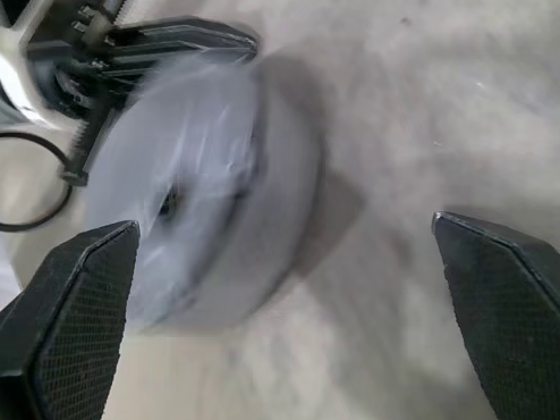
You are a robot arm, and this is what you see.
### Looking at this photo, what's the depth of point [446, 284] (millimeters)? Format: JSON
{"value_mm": 103}

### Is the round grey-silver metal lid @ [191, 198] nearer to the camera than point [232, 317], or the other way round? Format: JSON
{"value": "round grey-silver metal lid @ [191, 198]"}

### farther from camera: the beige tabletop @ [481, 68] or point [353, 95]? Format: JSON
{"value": "point [353, 95]"}

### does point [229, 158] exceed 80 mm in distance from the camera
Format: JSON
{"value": true}

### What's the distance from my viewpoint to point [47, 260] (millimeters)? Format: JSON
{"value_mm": 72}

